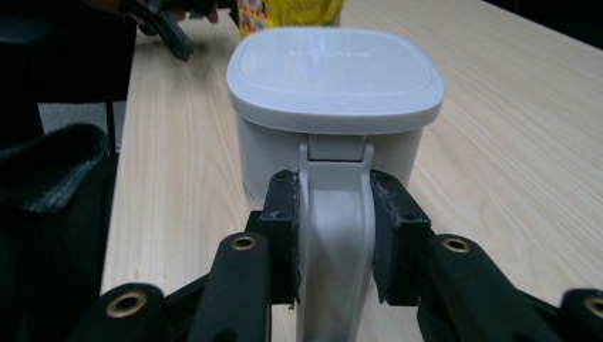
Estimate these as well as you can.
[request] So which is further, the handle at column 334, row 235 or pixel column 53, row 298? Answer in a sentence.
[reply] Of the pair the handle at column 334, row 235 and pixel column 53, row 298, the one farther out is pixel column 53, row 298.
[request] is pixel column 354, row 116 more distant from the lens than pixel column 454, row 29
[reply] no
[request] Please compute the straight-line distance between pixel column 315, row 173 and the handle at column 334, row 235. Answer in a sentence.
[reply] The distance from pixel column 315, row 173 to the handle at column 334, row 235 is 19 mm.
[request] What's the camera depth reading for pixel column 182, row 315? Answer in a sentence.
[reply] The camera is separated from pixel column 182, row 315 by 63 mm.
